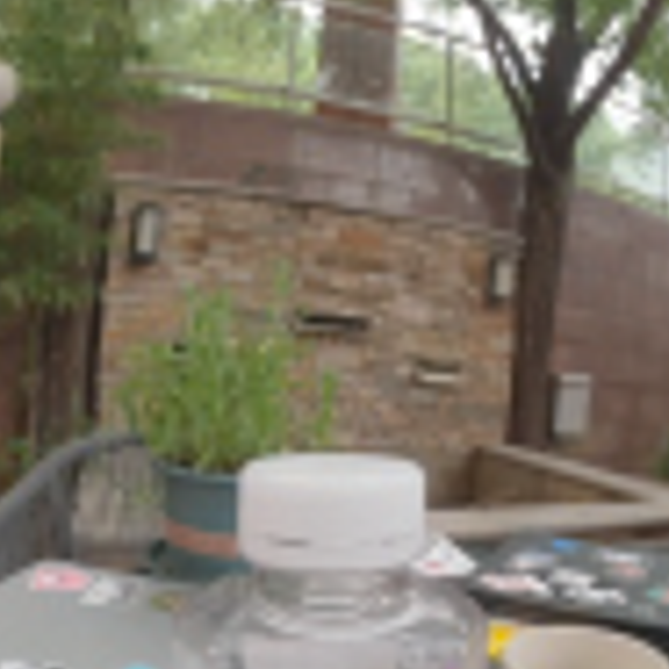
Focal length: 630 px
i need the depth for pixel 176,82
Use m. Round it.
3.38 metres or so.
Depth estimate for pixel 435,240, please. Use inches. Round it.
It's about 152 inches away.
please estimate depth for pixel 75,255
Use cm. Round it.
The depth is 273 centimetres.
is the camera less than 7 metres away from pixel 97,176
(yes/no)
yes
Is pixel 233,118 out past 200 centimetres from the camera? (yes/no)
yes
